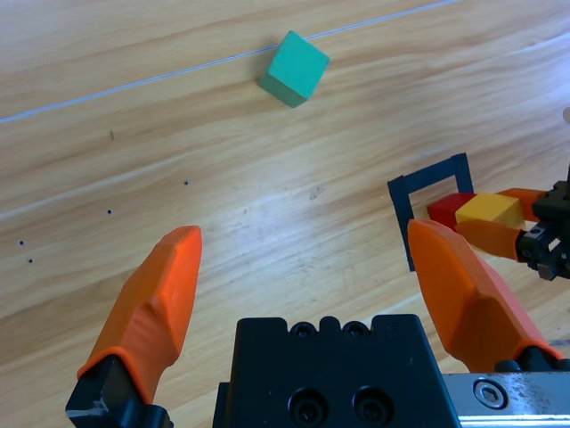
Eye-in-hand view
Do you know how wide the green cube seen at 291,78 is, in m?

0.040 m.

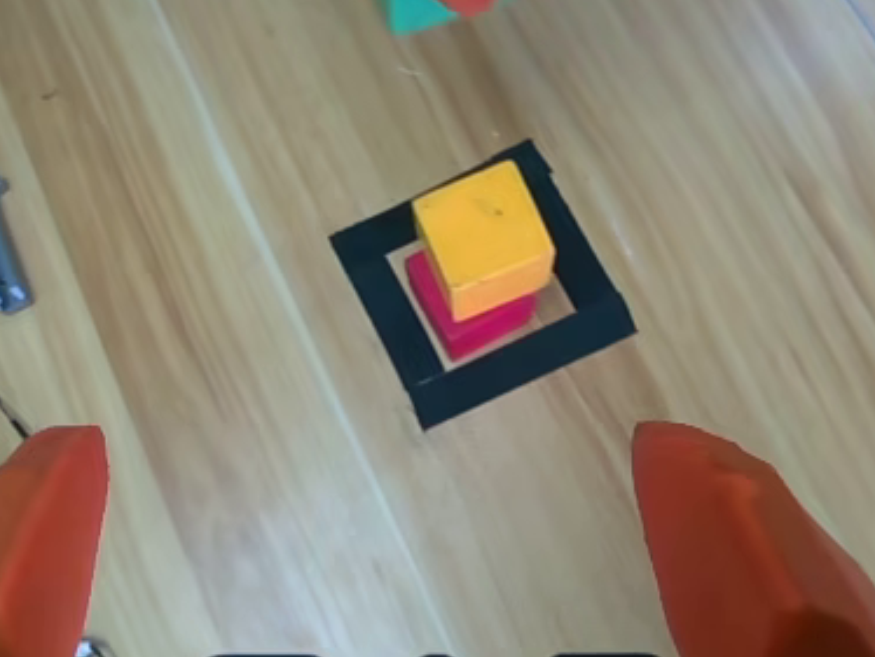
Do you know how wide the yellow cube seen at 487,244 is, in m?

0.041 m.

